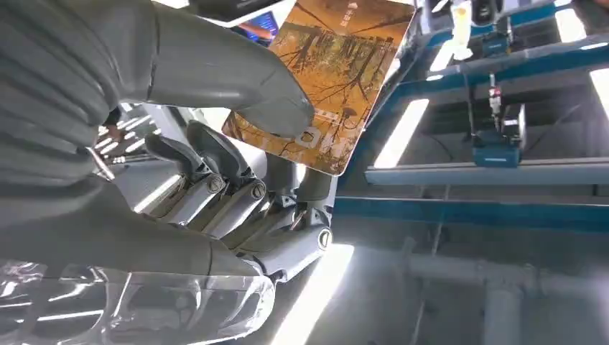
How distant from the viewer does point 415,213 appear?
7.545ft

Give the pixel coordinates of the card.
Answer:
(332,79)

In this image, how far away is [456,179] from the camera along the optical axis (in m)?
2.390

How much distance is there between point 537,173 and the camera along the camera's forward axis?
204.3 cm
